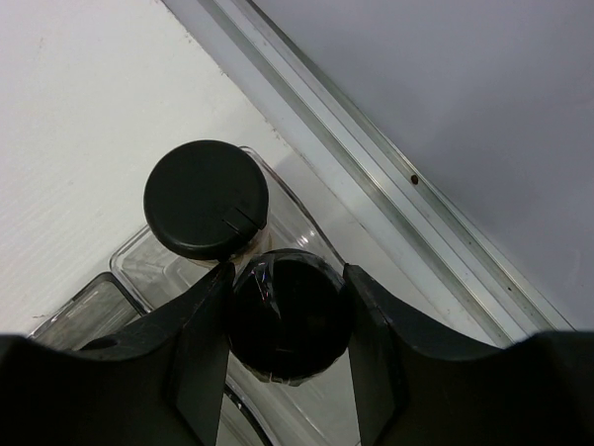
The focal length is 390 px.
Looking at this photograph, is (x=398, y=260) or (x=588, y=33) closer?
(x=588, y=33)

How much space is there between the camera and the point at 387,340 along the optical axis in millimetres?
81

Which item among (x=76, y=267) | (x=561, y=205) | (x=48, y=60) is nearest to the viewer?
(x=561, y=205)

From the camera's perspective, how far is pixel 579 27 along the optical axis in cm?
13.2

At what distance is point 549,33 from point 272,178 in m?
0.151

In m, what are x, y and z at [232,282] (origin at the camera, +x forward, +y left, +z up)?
(0.134, 0.022, -0.020)

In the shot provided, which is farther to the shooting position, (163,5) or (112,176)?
(163,5)

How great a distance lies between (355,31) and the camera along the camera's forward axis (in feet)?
0.751

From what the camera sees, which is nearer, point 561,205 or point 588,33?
point 588,33

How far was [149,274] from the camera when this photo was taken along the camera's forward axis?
0.222 metres

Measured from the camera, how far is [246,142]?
0.241m

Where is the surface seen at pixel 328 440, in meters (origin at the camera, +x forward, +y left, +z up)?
(0.215, -0.017, -0.120)

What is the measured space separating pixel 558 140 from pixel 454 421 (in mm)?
163

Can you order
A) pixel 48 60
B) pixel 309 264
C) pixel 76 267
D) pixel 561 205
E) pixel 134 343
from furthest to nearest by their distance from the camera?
pixel 48 60 > pixel 76 267 > pixel 561 205 > pixel 309 264 > pixel 134 343

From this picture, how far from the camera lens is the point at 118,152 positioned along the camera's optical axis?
237 millimetres

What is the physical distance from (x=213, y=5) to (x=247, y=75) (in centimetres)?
6.4

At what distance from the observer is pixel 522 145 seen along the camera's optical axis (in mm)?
191

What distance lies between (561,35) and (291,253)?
0.407ft

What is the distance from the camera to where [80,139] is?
23.7cm

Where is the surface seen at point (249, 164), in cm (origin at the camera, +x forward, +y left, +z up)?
(12.9, 1.6, 1.9)

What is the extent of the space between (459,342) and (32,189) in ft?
0.824

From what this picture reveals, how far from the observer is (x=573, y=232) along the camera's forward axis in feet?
0.671

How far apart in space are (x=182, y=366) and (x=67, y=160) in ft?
0.680
